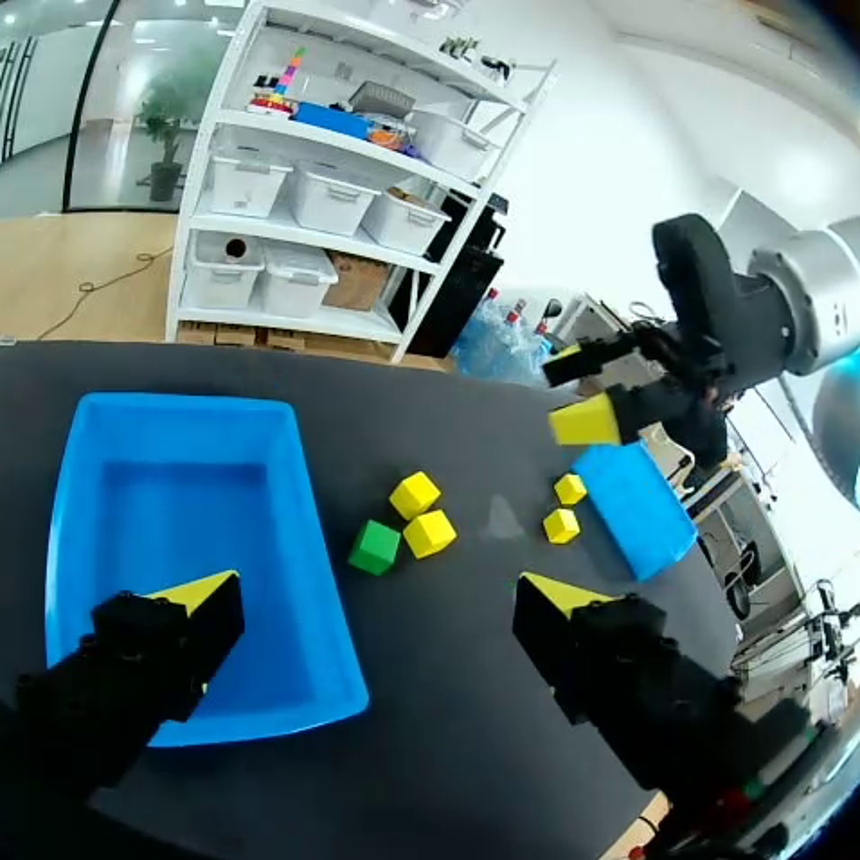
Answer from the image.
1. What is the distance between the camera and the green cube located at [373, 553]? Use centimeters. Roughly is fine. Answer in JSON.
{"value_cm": 29}
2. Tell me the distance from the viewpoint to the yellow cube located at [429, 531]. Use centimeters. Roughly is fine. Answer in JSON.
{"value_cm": 32}
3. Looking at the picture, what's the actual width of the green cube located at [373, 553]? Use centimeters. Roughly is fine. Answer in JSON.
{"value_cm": 3}
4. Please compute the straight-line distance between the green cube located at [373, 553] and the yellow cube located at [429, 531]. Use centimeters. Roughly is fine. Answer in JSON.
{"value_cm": 6}
